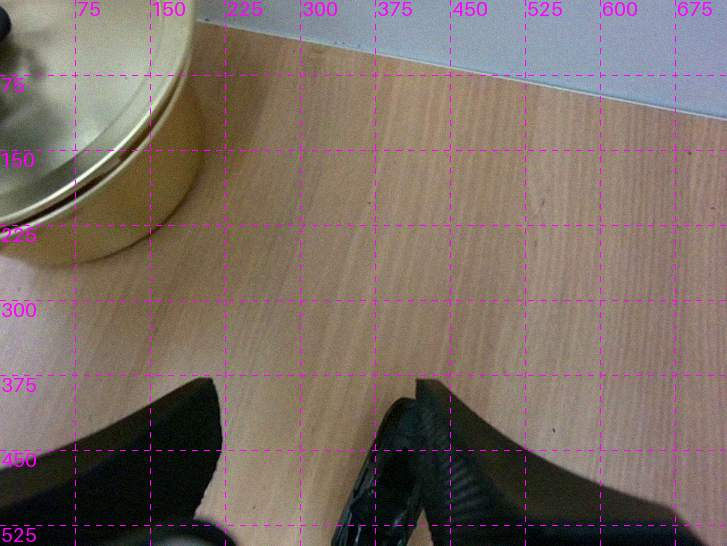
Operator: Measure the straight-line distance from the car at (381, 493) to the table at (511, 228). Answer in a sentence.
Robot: The car at (381, 493) and the table at (511, 228) are 13.7 centimeters apart.
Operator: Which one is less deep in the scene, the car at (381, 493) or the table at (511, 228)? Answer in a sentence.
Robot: Between the car at (381, 493) and the table at (511, 228), the lens is nearest to the car.
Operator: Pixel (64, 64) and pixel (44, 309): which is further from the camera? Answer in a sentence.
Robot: Of pixel (64, 64) and pixel (44, 309), the more remote from the camera is pixel (44, 309).
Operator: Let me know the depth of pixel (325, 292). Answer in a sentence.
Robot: Looking through the camera, pixel (325, 292) is about 21.3 centimeters away.
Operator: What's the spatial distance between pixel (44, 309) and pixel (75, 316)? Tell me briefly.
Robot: Straight-line distance, pixel (44, 309) to pixel (75, 316): 1.7 centimeters.
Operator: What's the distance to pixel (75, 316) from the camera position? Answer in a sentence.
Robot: In camera coordinates, pixel (75, 316) has a depth of 21.3 centimeters.
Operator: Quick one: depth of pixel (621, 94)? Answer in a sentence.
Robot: As far as I can tell, pixel (621, 94) is 24.2 centimeters from the camera.
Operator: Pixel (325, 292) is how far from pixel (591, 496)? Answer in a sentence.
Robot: The vector from pixel (591, 496) to pixel (325, 292) has a length of 16.1 centimeters.
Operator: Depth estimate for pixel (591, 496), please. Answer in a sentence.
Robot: Looking through the camera, pixel (591, 496) is about 6.3 centimeters away.
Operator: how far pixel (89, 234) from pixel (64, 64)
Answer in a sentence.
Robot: distance from pixel (89, 234) to pixel (64, 64) is roughly 6.8 centimeters
